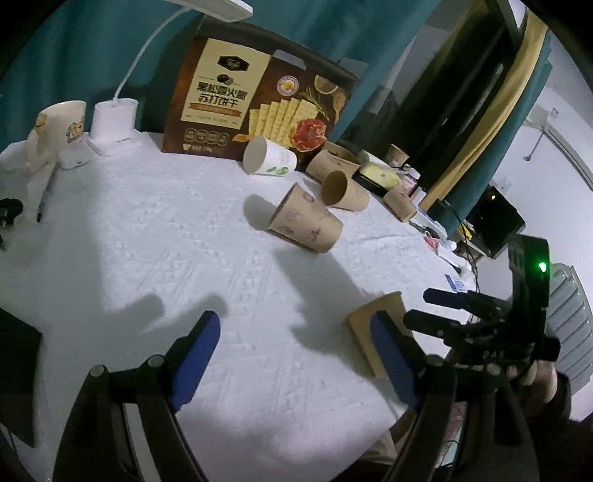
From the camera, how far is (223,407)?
0.140m

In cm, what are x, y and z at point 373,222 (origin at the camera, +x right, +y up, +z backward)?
(17.5, 6.7, -48.0)

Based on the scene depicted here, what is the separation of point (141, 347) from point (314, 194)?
1.295 ft

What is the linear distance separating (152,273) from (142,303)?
0.113ft

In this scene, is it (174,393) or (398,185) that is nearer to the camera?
(174,393)

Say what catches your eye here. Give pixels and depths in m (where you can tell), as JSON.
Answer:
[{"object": "pen", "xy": [44, 196]}, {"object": "white lamp", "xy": [115, 122]}, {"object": "cracker box", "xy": [255, 96], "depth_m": 0.318}, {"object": "mug", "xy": [59, 126]}]

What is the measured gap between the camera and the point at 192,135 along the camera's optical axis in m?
0.328

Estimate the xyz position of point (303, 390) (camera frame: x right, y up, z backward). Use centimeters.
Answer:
(0.9, -12.4, -17.9)

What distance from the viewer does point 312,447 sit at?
141 mm

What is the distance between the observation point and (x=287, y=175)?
45.2 centimetres

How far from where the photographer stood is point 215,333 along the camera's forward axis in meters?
0.111

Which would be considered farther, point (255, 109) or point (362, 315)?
point (255, 109)

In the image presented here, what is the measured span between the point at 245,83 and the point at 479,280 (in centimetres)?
223.5

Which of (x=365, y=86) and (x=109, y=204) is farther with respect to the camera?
(x=365, y=86)

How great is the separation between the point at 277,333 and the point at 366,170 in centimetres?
50.9

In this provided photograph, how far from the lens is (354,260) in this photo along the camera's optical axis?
0.351 m

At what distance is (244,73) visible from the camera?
0.276 metres

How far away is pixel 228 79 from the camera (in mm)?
275
